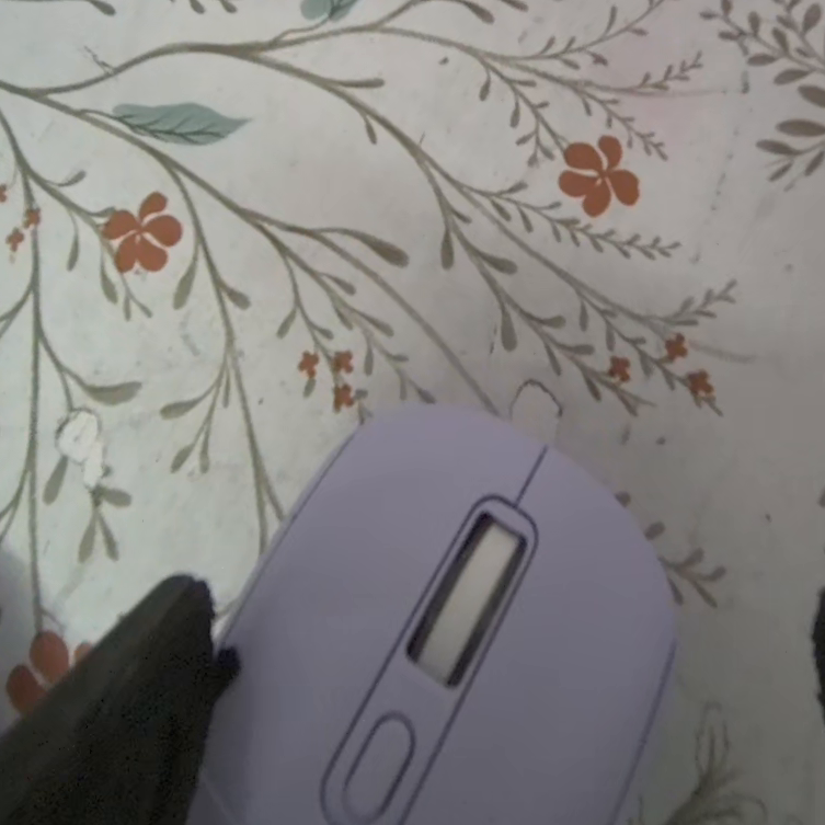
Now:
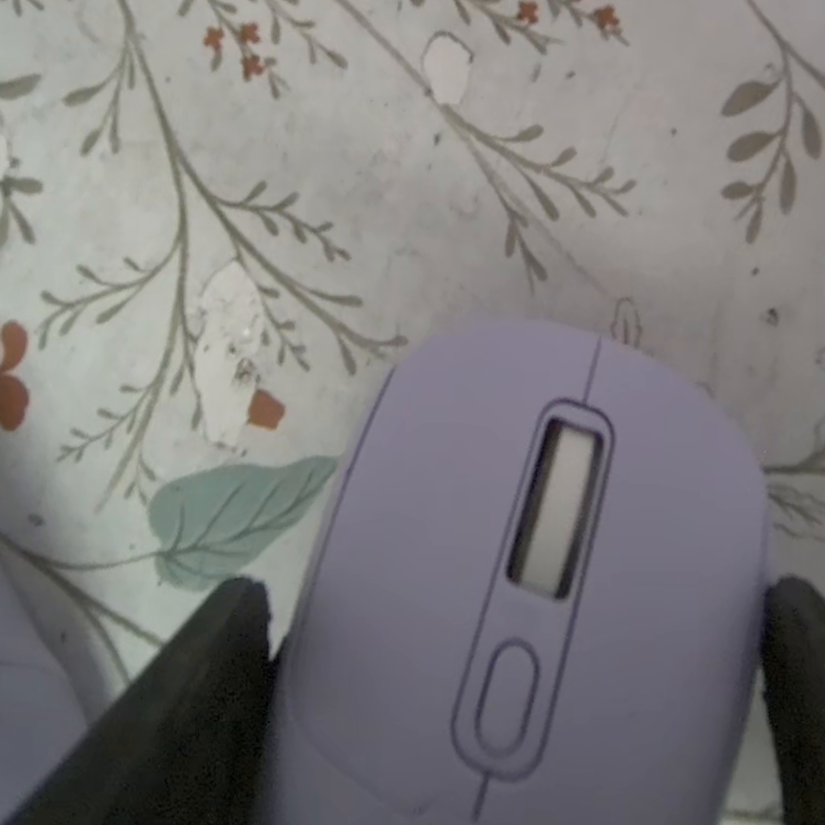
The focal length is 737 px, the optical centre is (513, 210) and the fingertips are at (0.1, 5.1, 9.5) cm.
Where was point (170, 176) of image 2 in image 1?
[254, 504]
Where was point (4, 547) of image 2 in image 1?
out of view
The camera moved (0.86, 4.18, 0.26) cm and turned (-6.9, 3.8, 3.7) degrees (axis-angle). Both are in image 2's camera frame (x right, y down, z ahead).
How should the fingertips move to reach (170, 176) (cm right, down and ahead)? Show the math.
Match in image 1: (254, 504)
Lens distortion: small, but non-square pixels can throw off triangulation
Depth by eye: about 13.1 cm
Right of the camera = (x - centre x) * depth / focal length = (170 - 513) * 13.1 / 737 = -6.1 cm
Down from the camera = (y - centre y) * depth / focal length = (176 - 210) * 13.1 / 737 = -0.6 cm
Offset = (right, down, depth) - fingertips = (-6.1, -0.6, 13.1) - (0.1, 5.1, 9.5) = (-6.2, -5.7, 3.6) cm
Between the fingers? no
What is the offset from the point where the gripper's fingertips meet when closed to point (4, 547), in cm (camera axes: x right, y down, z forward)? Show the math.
Match in image 1: out of view, so can't triangulate
Depth by eye: about 12.4 cm
Right of the camera: about -8.6 cm
Down from the camera: about 5.3 cm
Offset = (right, down, depth) - fingertips = (-8.6, 5.3, 12.4) - (0.1, 5.1, 9.5) = (-8.7, 0.2, 2.9) cm
Between the fingers? no
